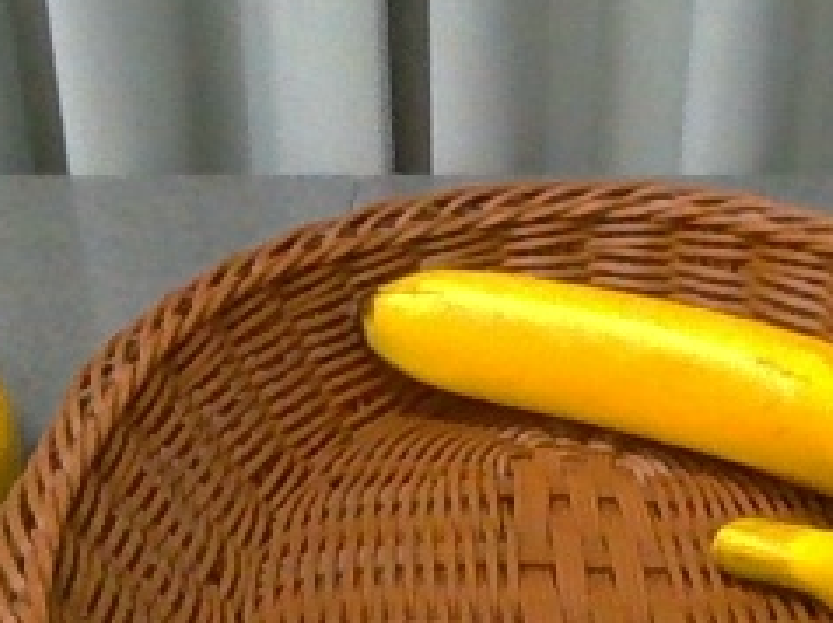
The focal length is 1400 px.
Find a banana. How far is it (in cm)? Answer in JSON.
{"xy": [789, 404], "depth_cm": 36.4}
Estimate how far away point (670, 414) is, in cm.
38.6
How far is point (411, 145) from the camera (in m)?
0.674
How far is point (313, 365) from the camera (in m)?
0.412
